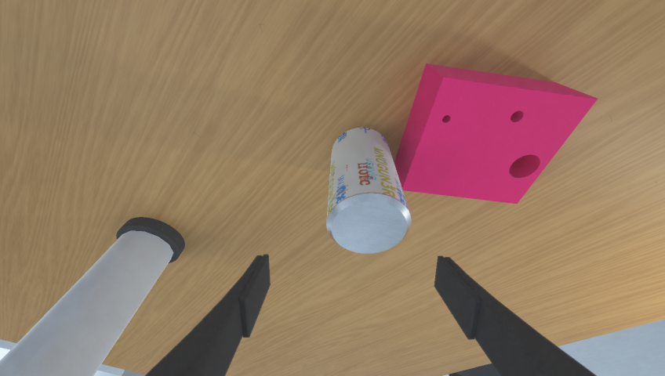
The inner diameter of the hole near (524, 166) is 3 cm.
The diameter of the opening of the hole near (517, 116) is 1 cm.
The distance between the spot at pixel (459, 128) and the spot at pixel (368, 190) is 11 cm.
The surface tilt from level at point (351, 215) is 0 deg.
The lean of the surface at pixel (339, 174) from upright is 0 deg.
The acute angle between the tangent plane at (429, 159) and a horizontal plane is 0 deg.
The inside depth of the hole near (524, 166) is 2 cm.
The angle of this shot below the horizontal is 53 deg.
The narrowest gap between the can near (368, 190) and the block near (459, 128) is 1 cm.
